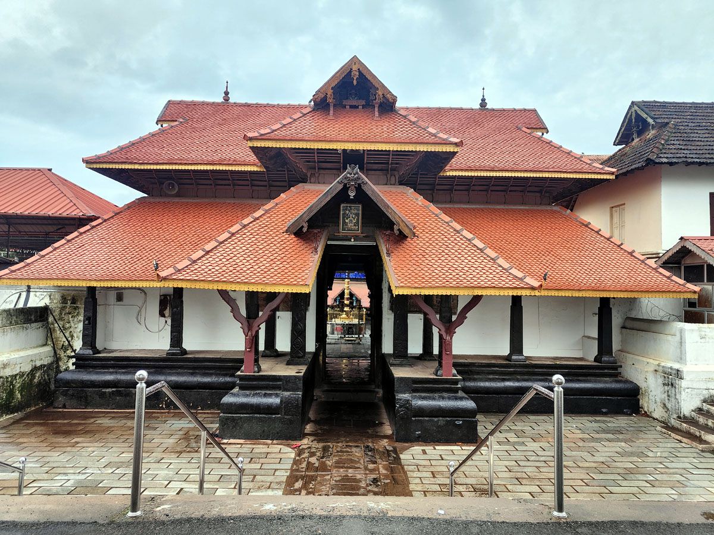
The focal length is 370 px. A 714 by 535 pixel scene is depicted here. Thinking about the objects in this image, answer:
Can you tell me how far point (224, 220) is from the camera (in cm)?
927

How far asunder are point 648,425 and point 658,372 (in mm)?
1127

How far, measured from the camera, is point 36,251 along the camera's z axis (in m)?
14.9

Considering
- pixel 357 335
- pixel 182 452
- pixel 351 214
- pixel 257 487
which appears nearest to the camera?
pixel 257 487

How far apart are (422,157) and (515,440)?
6.13m

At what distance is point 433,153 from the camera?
28.1ft

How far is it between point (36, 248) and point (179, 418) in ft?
38.3

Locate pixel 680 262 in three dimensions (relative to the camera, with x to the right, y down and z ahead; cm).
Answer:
(780, -12, 892)

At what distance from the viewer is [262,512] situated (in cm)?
317

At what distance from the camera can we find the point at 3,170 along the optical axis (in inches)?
512

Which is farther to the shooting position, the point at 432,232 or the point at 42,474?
the point at 432,232

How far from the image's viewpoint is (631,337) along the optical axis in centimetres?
874

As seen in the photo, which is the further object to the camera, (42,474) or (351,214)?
(351,214)

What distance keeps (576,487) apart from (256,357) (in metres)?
5.68

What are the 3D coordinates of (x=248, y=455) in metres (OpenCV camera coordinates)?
(-1.75, 3.02, 5.96)

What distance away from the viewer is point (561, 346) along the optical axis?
30.5 feet

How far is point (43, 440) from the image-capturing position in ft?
21.2

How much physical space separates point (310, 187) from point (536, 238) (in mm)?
5654

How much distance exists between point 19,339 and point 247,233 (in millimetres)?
5739

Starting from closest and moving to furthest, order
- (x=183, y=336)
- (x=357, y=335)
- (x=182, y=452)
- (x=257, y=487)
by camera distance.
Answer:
(x=257, y=487) < (x=182, y=452) < (x=183, y=336) < (x=357, y=335)

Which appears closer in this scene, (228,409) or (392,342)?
(228,409)

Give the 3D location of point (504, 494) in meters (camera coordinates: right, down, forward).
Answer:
(1.92, 2.96, 4.82)

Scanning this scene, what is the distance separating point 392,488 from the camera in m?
4.98
